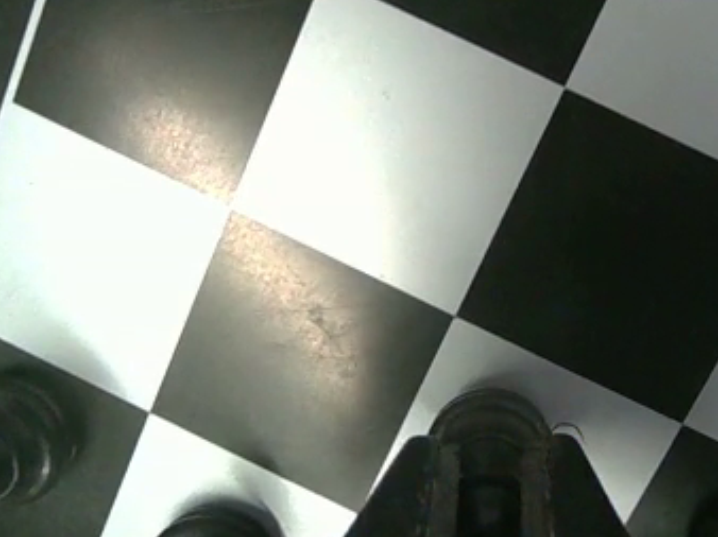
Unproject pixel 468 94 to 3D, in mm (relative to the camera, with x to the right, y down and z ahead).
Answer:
(13, -21, 97)

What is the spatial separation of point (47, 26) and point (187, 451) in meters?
0.06

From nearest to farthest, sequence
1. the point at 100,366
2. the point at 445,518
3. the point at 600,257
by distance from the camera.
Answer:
the point at 445,518 → the point at 600,257 → the point at 100,366

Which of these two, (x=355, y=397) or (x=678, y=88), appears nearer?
(x=678, y=88)

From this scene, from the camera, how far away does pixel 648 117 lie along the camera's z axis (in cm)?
9.2

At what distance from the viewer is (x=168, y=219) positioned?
0.366ft

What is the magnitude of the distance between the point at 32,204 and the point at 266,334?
0.04 metres

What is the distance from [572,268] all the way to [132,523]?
2.84 inches

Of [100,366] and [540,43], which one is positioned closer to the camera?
[540,43]

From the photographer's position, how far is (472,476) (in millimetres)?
92

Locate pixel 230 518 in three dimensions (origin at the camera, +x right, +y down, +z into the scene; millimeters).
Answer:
(-17, 34, 121)

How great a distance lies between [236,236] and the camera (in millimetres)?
110

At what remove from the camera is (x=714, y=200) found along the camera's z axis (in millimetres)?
93

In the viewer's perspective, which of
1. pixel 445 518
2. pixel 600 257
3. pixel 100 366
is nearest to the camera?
pixel 445 518

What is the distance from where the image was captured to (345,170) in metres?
0.10

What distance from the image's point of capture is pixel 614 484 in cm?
10.6

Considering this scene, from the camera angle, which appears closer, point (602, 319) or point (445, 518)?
point (445, 518)

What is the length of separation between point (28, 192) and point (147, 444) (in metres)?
0.04

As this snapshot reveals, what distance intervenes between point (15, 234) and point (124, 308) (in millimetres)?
17

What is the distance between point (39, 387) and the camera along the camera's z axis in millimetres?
123

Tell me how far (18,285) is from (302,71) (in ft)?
0.16

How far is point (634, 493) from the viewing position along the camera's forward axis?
10.6cm

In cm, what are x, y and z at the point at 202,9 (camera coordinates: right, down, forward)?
(-1.9, -3.2, 10.3)
